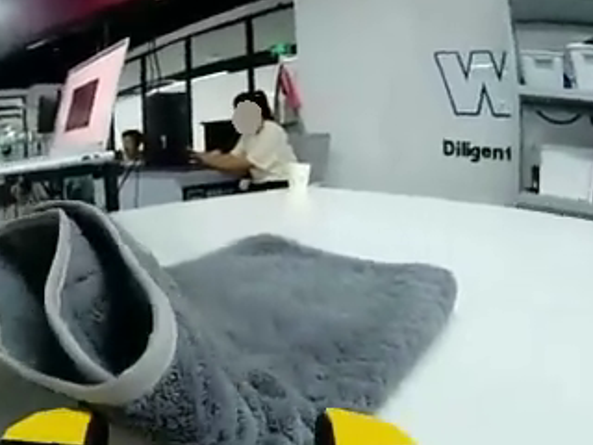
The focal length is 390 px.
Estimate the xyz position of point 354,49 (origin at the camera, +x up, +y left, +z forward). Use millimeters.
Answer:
(1288, -496, 2747)

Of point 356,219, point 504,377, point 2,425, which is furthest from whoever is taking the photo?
point 356,219

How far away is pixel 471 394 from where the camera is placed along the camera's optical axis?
7.93 inches

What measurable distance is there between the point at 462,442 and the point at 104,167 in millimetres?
761

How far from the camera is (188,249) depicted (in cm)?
50.3

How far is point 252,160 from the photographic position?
2495 millimetres

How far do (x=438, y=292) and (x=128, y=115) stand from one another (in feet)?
17.454

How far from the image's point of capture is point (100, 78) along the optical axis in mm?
735

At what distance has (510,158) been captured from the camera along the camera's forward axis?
7.909 ft

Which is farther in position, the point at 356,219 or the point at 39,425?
the point at 356,219

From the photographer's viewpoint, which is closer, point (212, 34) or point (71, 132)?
point (71, 132)

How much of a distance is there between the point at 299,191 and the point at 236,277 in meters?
0.827

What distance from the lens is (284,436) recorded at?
14.2cm

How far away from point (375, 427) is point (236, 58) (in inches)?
177.09

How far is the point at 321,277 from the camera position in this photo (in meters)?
0.338

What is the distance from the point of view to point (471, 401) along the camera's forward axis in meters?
0.194

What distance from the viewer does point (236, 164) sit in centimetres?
252.9

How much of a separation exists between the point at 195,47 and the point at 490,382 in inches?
194.16

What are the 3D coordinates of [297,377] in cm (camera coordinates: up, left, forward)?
(-7.9, -0.3, 19.1)

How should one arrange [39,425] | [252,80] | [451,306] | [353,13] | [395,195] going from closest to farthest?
[39,425], [451,306], [395,195], [353,13], [252,80]

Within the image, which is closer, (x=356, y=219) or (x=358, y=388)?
(x=358, y=388)

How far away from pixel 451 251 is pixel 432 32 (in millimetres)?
2593

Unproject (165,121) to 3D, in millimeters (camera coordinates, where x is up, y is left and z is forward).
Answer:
(807, 999, 2888)
